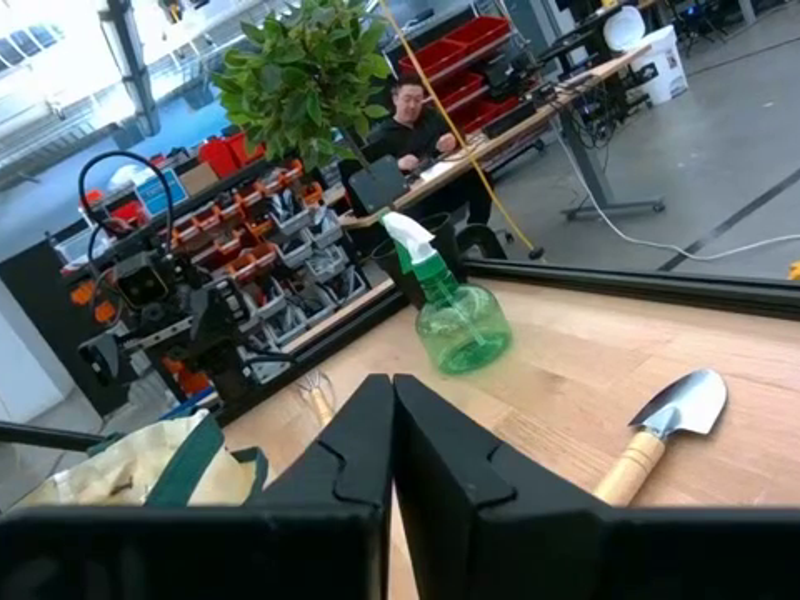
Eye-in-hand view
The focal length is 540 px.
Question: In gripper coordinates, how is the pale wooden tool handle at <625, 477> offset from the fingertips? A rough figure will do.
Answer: Right: 6 inches, down: 5 inches, forward: 6 inches

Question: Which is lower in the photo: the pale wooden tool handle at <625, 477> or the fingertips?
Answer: The pale wooden tool handle at <625, 477>

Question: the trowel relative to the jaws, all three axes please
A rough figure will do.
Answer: Right: 8 inches, down: 5 inches, forward: 7 inches

